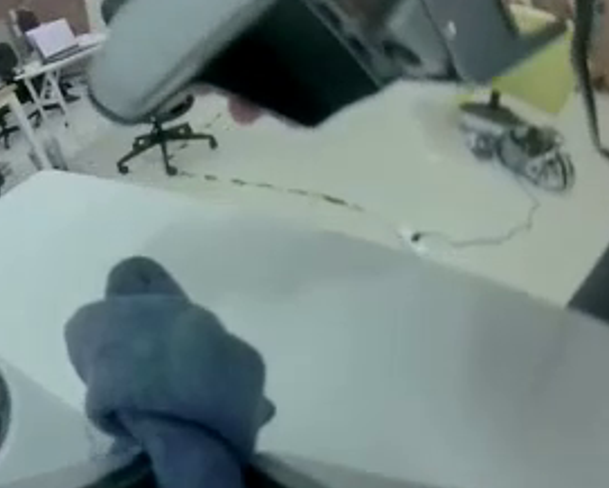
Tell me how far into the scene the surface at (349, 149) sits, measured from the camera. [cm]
Its depth is about 198.4 centimetres.
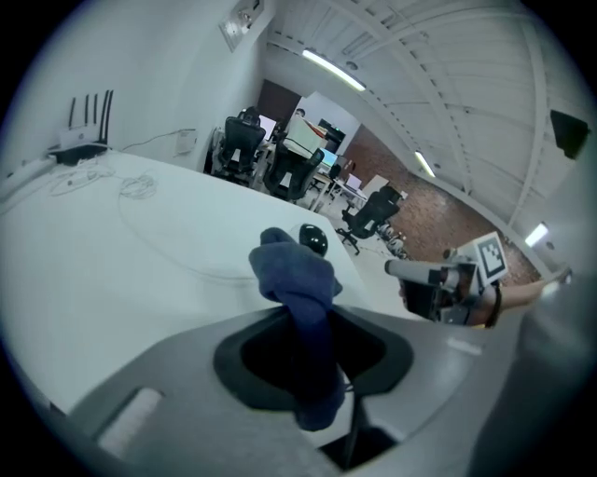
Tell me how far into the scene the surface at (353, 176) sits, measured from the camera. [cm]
Its depth is about 247.0 centimetres.
